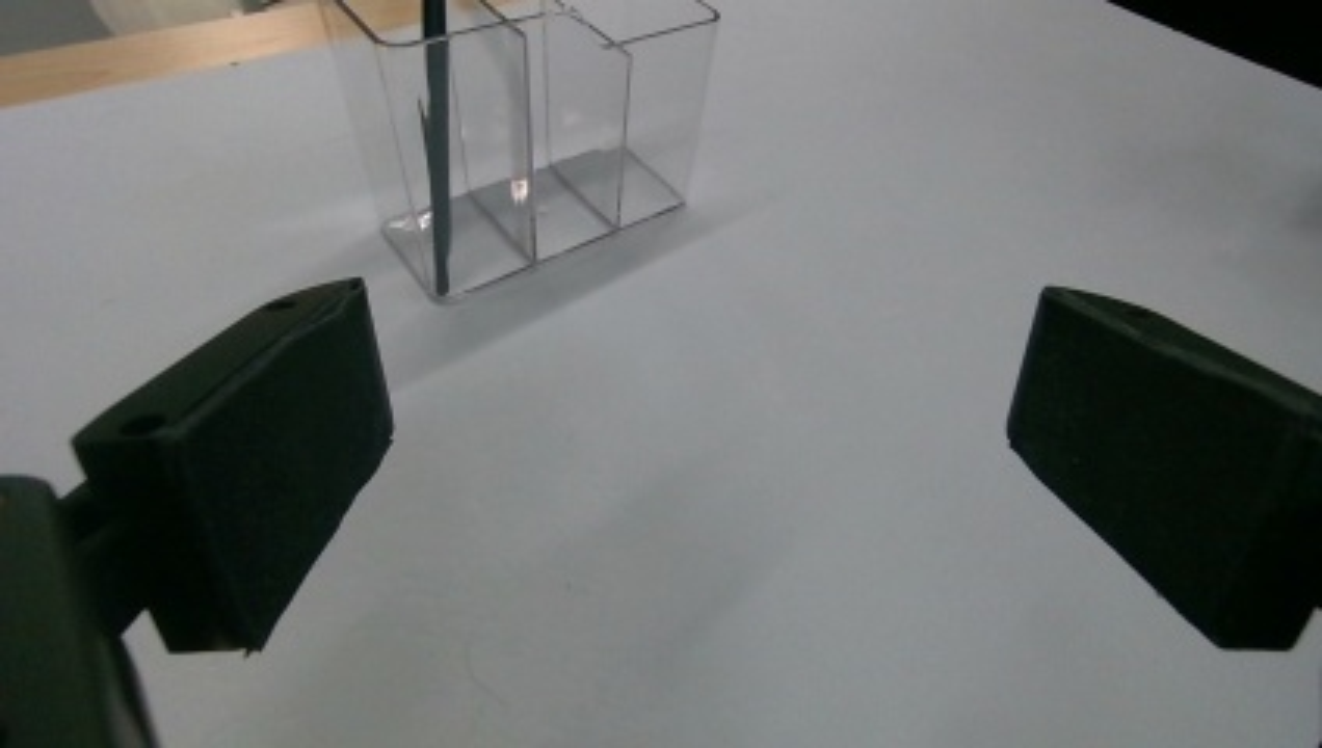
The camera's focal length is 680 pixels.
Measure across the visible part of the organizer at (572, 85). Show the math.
Actual span ≈ 13.0 cm
Opposite edges: (363, 151), (693, 151)
Span in the image = 693 - 363 = 330 px
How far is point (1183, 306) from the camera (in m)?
0.306
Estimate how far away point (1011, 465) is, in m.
0.238
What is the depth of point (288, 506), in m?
0.069
